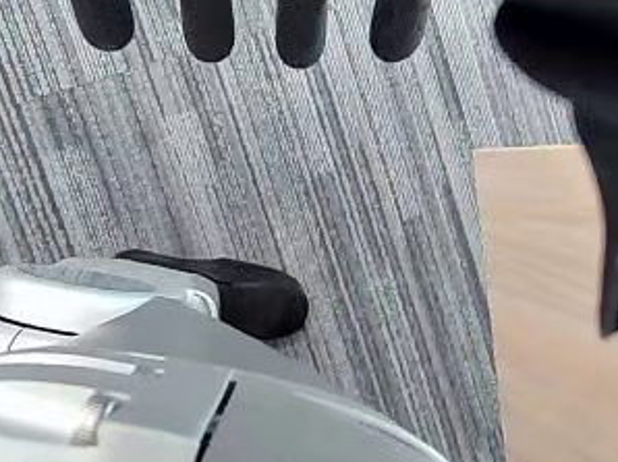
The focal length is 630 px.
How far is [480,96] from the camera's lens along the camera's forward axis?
25.43 inches

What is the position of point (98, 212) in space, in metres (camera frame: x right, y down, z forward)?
(-0.187, -0.017, 0.550)

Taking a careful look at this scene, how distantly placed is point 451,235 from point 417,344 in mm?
116

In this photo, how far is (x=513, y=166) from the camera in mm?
529

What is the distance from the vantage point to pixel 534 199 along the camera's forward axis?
514 mm

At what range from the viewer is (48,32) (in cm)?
51.9

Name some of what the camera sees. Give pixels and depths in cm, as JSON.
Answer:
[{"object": "wood panel", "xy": [554, 373], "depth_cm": 53.7}]

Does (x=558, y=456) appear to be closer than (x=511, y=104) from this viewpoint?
Yes

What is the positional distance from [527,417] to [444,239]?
177 millimetres

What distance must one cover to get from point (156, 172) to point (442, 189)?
28.7 centimetres

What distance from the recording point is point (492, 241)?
58.4cm

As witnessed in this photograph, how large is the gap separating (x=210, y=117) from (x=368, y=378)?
0.987 feet

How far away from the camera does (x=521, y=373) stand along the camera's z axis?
58.2 centimetres

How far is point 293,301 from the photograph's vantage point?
597 mm

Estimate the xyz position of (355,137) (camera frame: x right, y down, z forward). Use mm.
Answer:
(46, -93, 612)

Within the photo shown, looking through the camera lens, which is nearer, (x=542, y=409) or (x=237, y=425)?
(x=237, y=425)

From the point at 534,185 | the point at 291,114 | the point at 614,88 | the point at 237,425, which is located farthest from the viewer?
the point at 291,114

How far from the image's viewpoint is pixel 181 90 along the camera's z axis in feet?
1.832
